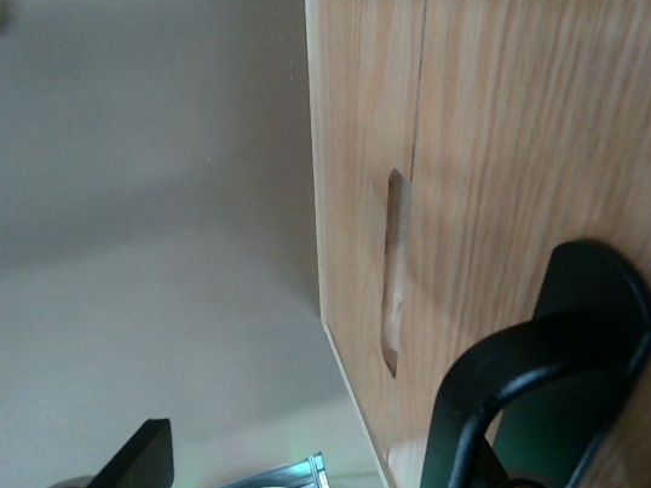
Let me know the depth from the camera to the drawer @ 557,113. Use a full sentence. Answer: The drawer @ 557,113 lies at roughly 10.5 cm from the camera.
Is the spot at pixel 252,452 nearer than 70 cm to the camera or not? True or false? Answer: true
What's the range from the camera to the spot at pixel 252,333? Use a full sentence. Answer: By my estimate, the spot at pixel 252,333 is 43.3 cm from the camera.
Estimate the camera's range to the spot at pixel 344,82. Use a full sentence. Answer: From where the picture was taken, the spot at pixel 344,82 is about 25.5 cm away.
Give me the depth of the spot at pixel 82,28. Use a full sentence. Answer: Relative to the camera, the spot at pixel 82,28 sits at a depth of 27.2 cm.
